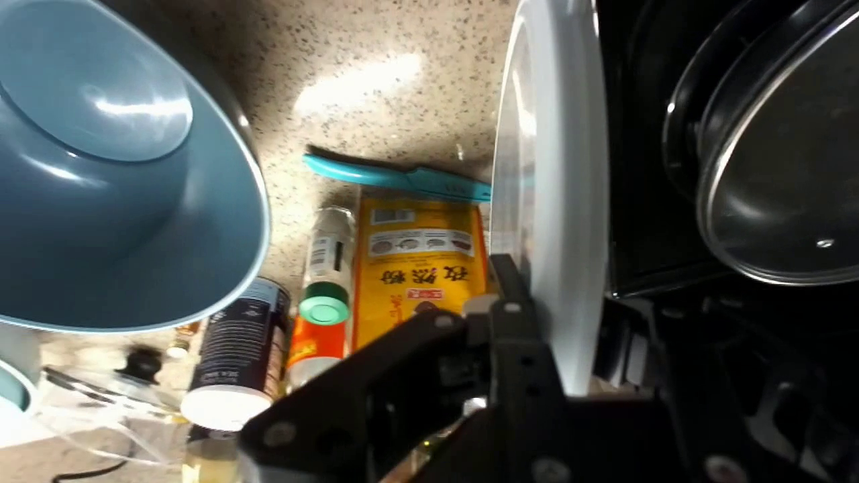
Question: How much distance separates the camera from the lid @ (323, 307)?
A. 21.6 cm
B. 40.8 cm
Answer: B.

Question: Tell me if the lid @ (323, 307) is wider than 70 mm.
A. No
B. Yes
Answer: A.

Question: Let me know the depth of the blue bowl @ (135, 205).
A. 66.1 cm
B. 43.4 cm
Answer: B.

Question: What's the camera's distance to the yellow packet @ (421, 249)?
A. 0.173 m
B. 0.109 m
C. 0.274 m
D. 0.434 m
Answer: D.

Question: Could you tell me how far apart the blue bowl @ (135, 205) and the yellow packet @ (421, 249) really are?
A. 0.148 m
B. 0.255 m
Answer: B.

